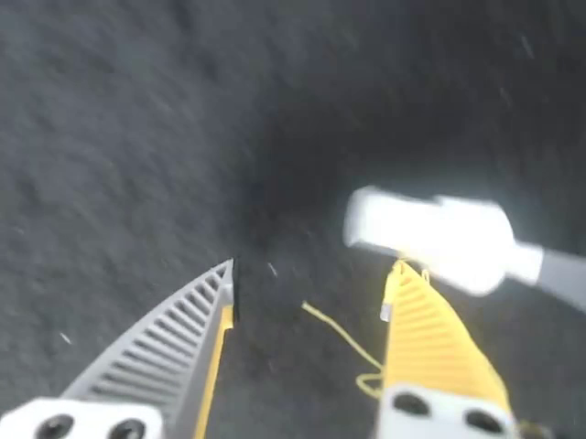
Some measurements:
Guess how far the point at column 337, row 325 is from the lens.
148 mm
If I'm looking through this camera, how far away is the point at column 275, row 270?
135 mm
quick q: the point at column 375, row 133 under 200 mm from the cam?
yes
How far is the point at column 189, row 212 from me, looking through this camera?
124 mm
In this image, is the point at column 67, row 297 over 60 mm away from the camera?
yes
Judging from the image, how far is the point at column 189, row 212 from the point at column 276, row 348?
62 mm
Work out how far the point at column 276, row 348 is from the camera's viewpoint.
152 mm
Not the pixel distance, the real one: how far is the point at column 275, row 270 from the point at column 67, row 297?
69 mm
